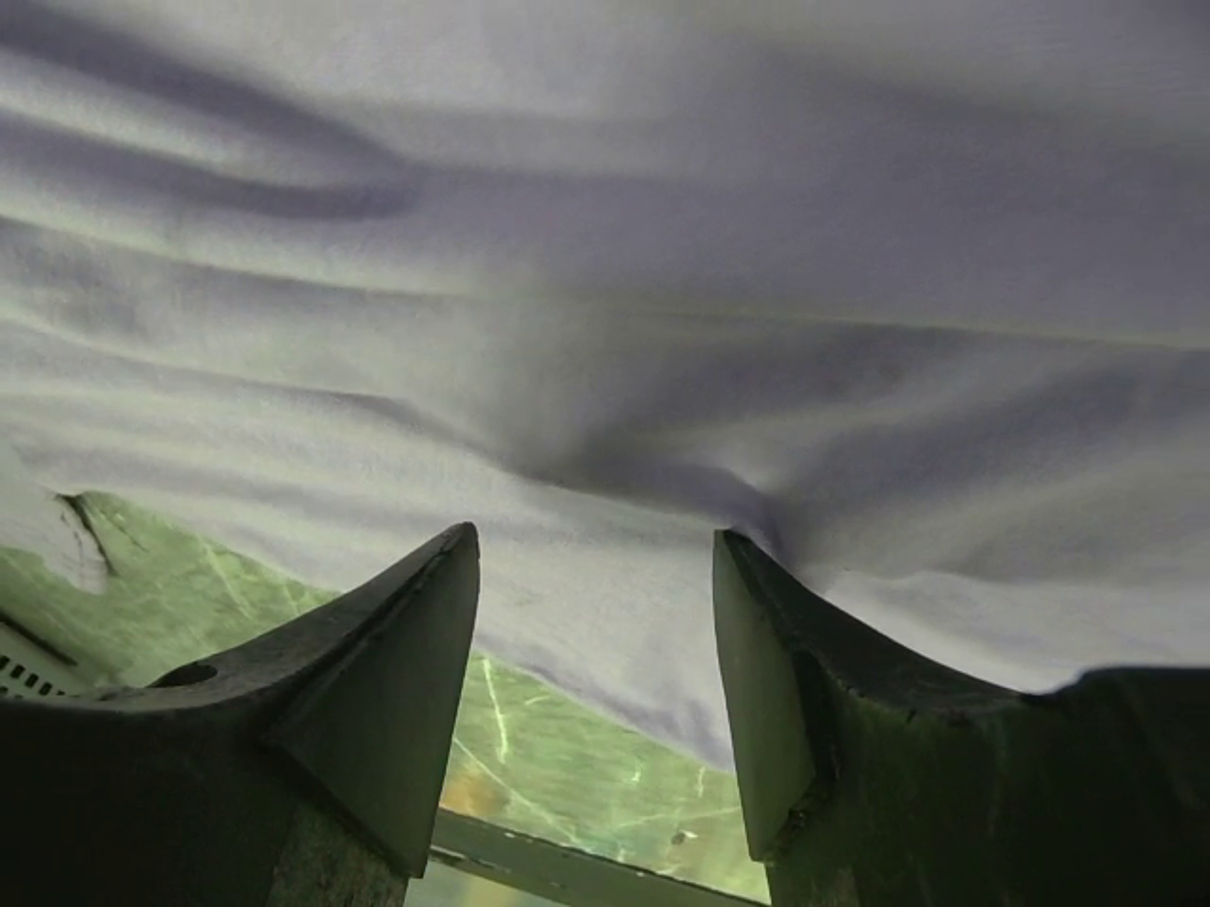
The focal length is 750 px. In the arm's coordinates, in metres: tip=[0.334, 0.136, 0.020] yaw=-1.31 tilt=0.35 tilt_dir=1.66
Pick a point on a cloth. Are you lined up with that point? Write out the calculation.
Cloth: at (602, 282)
Going straight down, the gripper lands at: (610, 507)
Error right in the picture ~ 0.000 m
Error up in the picture ~ 0.056 m
Picture right, in the arm's axes = (cos(yaw), sin(yaw)) = (cos(-1.31), sin(-1.31)) = (0.258, -0.966)
Picture up, in the arm's axes = (-sin(yaw), cos(yaw)) = (0.966, 0.258)
Move = error right * picture right + error up * picture up = 0.000 * (0.258, -0.966) + 0.056 * (0.966, 0.258) = (0.054, 0.014) m
New position = tip + move = (0.334, 0.136) + (0.054, 0.014) = (0.388, 0.150) m
Distance to move = sqrt(0.054**2 + 0.014**2) = 0.056 m
Lined up (within 0.02 m)? 0.056 >= 0.02, so no
